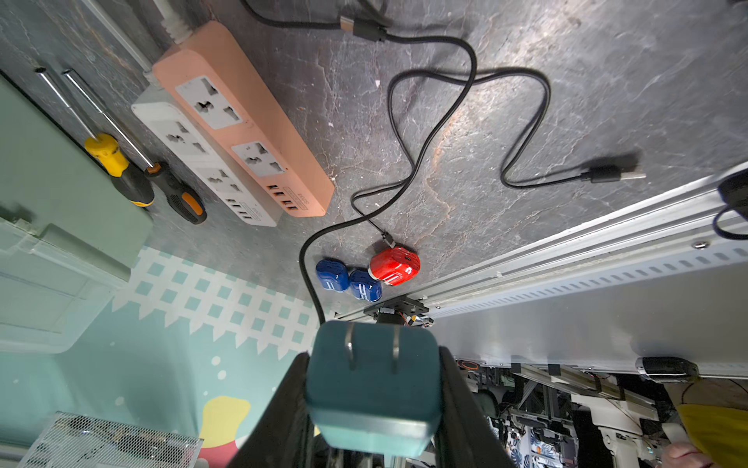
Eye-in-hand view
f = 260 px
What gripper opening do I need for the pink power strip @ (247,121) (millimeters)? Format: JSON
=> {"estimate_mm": 56}
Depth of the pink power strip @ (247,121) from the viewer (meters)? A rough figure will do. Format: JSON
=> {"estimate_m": 0.19}
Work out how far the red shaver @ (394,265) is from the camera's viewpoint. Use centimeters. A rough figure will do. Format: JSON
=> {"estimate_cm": 34}
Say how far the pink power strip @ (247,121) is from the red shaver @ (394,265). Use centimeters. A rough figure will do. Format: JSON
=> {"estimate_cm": 23}
